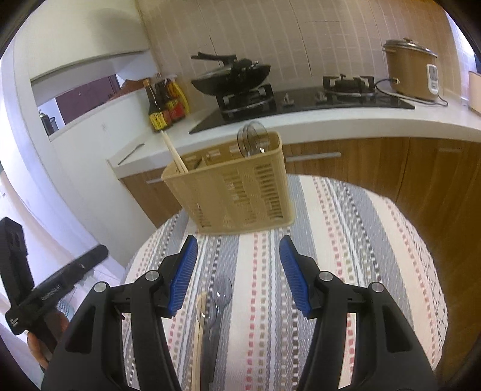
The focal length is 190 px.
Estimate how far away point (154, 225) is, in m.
0.805
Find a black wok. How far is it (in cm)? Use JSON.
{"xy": [231, 80], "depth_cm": 50.3}
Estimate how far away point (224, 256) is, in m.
0.301
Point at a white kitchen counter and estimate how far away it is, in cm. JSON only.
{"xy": [331, 120], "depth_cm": 34.7}
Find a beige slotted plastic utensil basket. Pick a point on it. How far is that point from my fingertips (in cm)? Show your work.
Where the fingertips would meet: pixel (241, 246), depth ≈ 12.9 cm
Beige slotted plastic utensil basket: pixel (237, 192), depth ≈ 26.7 cm
Ahead = object depth - fingertip depth = 26.7 - 12.9 = 13.8 cm
Right of the fingertips ≈ -0.4 cm
Down from the fingertips ≈ -4.1 cm
Distance = √(ahead² + right² + down²) = √(13.8² + (-0.4)² + (-4.1)²) = 14.4 cm
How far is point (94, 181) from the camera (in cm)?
51.6
